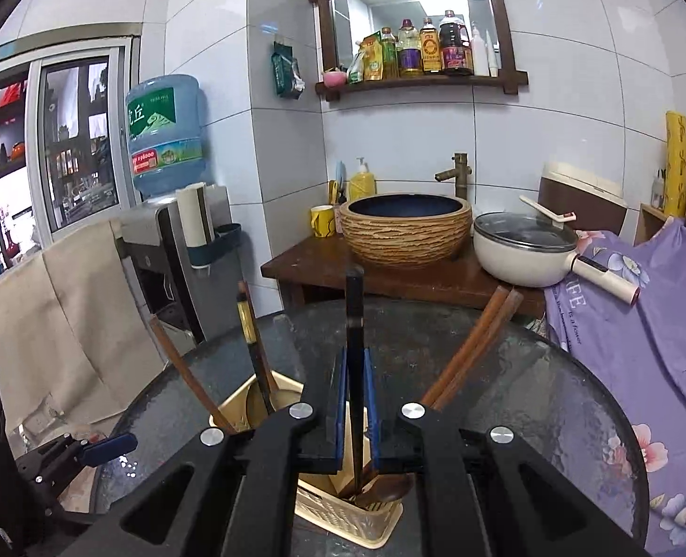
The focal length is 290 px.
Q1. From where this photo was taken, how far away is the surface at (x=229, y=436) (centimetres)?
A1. 6.6 cm.

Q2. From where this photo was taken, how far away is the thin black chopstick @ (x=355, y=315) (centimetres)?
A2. 11.7 cm.

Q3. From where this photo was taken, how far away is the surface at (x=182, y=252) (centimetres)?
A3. 76.8 cm.

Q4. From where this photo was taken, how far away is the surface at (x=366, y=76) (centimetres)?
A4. 82.7 cm.

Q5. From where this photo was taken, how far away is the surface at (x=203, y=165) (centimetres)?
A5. 84.3 cm.

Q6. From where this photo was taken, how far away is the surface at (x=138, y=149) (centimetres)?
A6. 65.9 cm.

